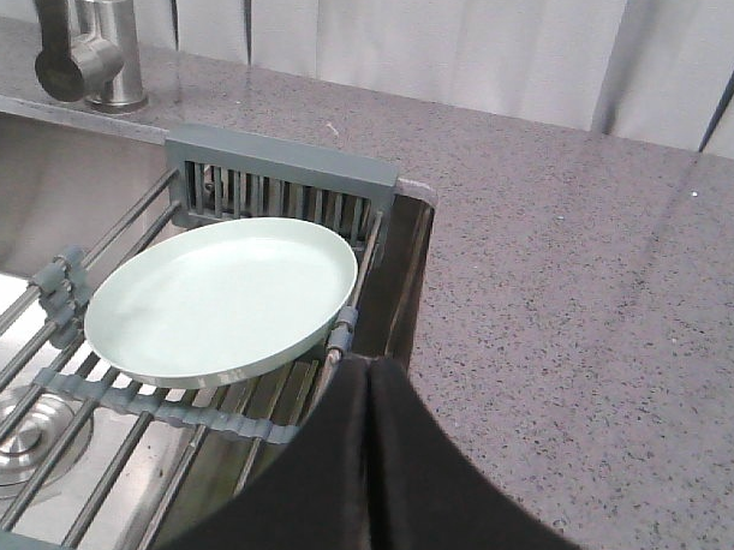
1. Find the distance between the point at 428,210 and the camera.
18.6 inches
2. In this picture, how far from the camera is the point at 699,137?
23.5 inches
3. depth from camera for the point at 564,252
16.9 inches
4. Please tell me whether the point at 382,16 or the point at 174,192 is farther from the camera.
The point at 382,16
5. Estimate how far the point at 622,304 lies from the point at 693,121 in the physical scene.
12.1 inches
6. Is the point at 622,304 more distant from the camera than 7 inches?
Yes
7. What depth would a depth sensor at the camera report for the point at 693,121?
23.2 inches
8. Estimate the real-world distance between the point at 428,210 and the point at 382,16.
9.4 inches
